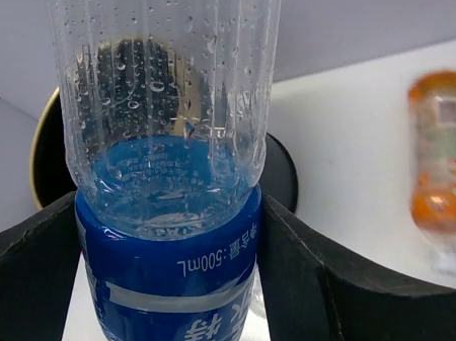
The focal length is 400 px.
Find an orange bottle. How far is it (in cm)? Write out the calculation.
Position in the image: (444, 109)
Opposite edges: (444, 71), (447, 233)
Span in pixels = √((447 − 444)² + (233 − 71)²) = 162 px
Physical span ≈ 17.1 cm
Distance = focal length × physical span / span in pixels = 400 × 17.1 / 162 = 42.2 cm
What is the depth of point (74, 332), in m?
0.68
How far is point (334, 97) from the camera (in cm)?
55.8
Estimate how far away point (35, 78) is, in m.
0.72
